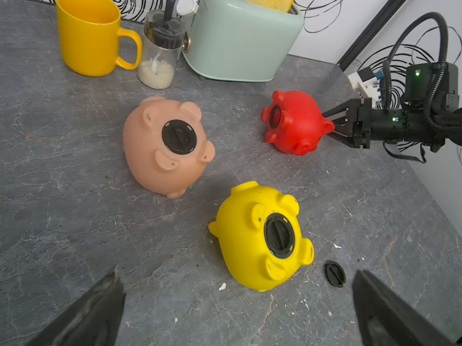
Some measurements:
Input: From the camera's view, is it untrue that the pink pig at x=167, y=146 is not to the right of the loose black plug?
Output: no
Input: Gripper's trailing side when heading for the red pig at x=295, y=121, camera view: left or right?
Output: left
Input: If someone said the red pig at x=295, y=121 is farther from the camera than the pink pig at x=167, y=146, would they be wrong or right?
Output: right
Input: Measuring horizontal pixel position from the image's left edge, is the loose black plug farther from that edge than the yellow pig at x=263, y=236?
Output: yes
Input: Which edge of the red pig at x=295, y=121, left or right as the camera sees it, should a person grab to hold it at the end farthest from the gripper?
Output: right
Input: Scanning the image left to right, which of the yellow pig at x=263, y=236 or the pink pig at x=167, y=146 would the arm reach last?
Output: the yellow pig
